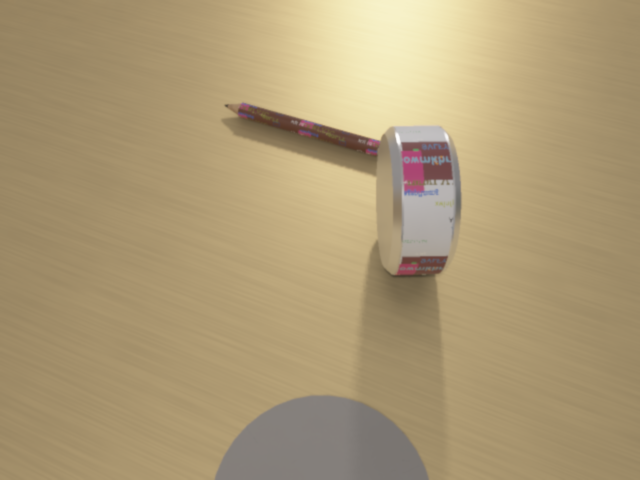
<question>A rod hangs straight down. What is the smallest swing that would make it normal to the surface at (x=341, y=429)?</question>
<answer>0°</answer>
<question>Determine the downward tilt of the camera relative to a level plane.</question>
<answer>51°</answer>
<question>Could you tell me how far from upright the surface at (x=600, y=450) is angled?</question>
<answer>90°</answer>
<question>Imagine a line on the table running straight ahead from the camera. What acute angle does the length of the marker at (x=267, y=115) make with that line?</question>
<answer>67°</answer>
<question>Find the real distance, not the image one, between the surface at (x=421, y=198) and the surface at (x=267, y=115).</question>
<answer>7 inches</answer>
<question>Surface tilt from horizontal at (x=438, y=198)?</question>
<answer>43°</answer>
